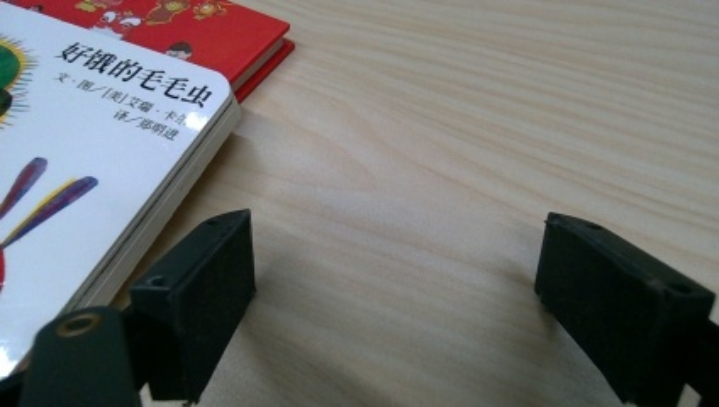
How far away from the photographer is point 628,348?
6.4cm

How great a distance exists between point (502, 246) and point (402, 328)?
0.126ft

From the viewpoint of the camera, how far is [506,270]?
0.342 feet

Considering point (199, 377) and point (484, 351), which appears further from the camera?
point (484, 351)

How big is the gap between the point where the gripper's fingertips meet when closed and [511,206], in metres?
0.039

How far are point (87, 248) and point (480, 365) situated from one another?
98mm

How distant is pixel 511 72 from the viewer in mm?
144

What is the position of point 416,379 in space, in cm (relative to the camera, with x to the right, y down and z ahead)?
(1.4, 4.3, 9.0)

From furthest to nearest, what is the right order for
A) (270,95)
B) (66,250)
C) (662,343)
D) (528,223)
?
1. (270,95)
2. (528,223)
3. (66,250)
4. (662,343)

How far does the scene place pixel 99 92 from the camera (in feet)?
0.346

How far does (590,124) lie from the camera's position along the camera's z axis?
131mm

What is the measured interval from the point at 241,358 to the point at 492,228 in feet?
0.259

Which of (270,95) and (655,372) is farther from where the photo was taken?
(270,95)

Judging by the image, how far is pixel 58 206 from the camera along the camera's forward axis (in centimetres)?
8.8

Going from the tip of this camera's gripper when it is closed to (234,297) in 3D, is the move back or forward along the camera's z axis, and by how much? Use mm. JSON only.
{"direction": "back", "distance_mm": 35}

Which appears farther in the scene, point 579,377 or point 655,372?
point 579,377

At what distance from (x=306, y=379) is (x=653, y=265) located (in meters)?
0.077

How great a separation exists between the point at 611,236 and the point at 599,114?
0.080m

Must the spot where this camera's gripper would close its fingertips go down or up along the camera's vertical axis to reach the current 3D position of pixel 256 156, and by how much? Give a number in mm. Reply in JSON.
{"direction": "up", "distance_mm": 22}

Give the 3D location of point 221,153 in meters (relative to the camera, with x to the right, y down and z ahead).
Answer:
(-0.047, -0.017, 0.125)

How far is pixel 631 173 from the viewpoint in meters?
0.121

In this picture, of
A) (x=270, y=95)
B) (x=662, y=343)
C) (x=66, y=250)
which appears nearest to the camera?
(x=662, y=343)

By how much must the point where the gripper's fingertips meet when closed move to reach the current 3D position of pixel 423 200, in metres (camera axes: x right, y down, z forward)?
(0.011, -0.007, 0.003)

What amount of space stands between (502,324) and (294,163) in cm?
7.9

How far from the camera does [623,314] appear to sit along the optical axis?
0.213 ft

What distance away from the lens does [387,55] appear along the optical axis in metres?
0.149

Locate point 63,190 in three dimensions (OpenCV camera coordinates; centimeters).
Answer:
(-7.3, -0.3, 9.0)
